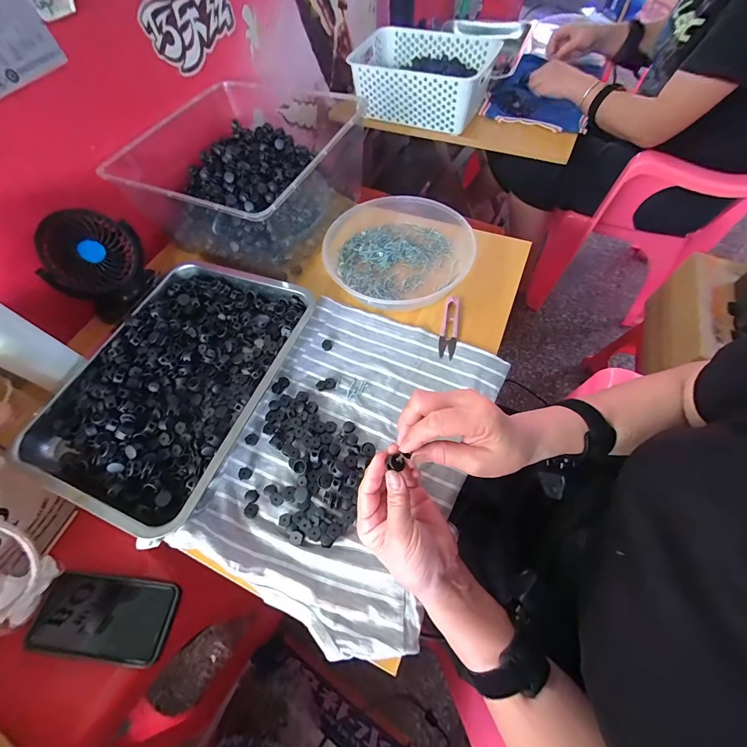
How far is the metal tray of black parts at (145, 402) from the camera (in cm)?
42.9
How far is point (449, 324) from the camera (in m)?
0.465
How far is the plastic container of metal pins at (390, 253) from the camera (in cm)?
52.5
